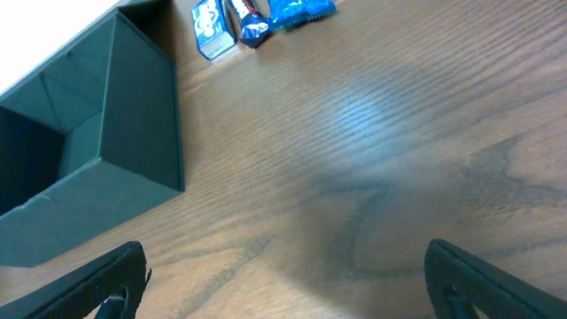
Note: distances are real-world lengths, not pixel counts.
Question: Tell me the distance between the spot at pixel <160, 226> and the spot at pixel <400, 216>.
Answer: 19 cm.

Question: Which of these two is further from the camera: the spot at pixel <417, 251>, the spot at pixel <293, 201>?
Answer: The spot at pixel <293, 201>.

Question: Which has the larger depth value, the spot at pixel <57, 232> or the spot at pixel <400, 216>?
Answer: The spot at pixel <57, 232>.

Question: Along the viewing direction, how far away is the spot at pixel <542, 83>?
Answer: 16 cm.

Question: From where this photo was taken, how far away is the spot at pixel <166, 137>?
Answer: 26 cm.

